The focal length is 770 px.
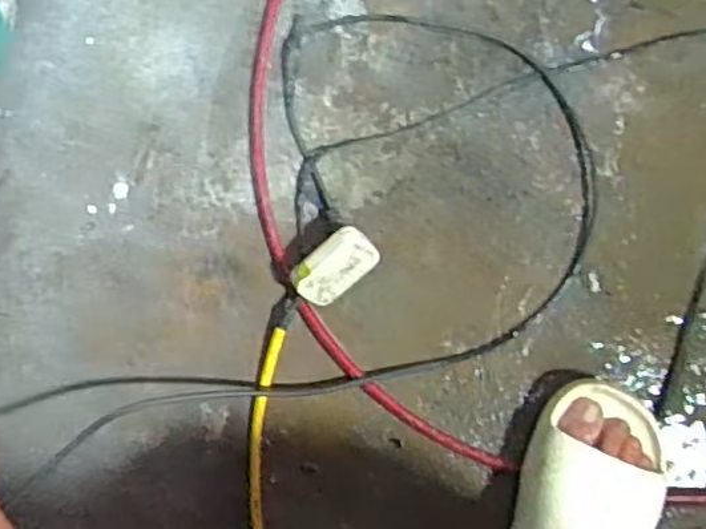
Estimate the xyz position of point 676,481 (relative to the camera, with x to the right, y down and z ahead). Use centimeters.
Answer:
(29.5, 19.9, 70.8)

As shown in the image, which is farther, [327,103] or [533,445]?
[327,103]

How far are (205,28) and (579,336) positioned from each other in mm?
501

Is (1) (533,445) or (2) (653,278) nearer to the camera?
(1) (533,445)

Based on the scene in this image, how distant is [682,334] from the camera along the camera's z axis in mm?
751

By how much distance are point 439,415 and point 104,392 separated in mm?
347

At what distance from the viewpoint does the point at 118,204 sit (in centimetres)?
80.6

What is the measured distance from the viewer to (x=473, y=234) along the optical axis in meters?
0.755

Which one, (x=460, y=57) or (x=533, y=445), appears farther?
(x=460, y=57)

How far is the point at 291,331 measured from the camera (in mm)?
770

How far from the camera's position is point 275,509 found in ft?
2.504

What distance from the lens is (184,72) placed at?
0.819 meters

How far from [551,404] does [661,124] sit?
1.204 ft

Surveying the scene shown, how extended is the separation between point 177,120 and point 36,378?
0.309 meters

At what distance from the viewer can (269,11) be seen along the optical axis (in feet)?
2.654

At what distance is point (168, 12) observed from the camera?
82.8 cm

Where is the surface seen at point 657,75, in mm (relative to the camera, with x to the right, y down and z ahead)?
(340, -212, 865)

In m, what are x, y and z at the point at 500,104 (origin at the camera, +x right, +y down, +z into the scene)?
(0.148, -0.161, 0.776)

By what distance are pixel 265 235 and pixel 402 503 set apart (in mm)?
298

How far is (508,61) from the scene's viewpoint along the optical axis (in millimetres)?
784

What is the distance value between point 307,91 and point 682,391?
0.473m
